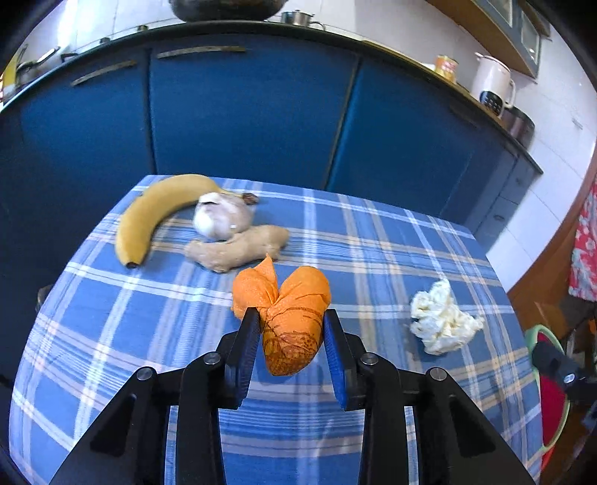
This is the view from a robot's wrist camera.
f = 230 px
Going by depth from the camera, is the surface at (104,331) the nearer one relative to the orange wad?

No.

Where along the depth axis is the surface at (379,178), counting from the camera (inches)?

Approx. 20.8 inches.

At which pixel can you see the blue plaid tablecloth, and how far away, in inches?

(112,328), 5.1 inches

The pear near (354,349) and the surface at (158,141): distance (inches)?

The camera can't see the pear from here.

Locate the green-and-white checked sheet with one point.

This image doesn't seem to have a green-and-white checked sheet in it.

